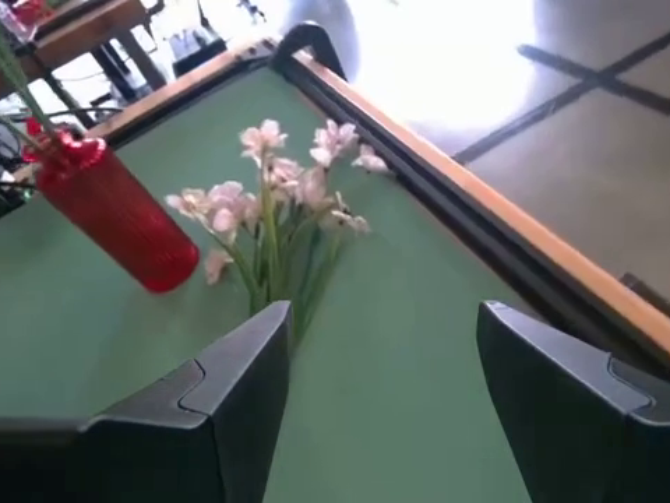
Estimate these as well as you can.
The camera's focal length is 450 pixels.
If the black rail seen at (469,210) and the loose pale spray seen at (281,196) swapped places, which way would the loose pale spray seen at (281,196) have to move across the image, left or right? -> Right.
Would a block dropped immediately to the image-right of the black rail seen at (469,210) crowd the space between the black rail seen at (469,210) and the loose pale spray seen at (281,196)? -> No.
